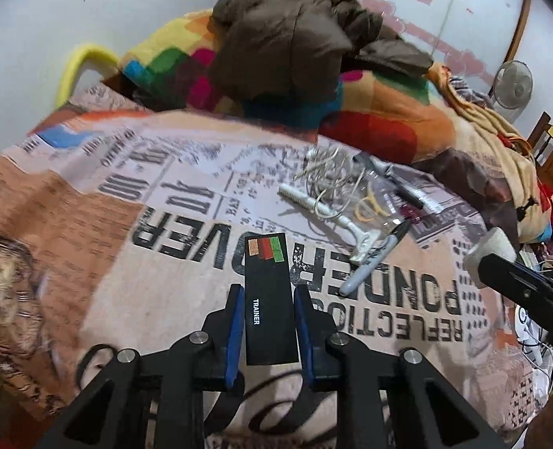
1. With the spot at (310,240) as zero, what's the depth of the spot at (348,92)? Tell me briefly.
Around 14.4cm deeper.
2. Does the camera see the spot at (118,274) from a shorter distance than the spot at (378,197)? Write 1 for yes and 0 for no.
1
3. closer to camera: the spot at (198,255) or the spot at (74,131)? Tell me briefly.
The spot at (198,255) sits closer.
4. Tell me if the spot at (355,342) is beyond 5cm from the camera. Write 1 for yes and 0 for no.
1
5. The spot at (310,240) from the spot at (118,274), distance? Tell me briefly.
Best guess: 16.5cm.
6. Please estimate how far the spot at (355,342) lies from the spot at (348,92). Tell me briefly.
approx 39.6cm
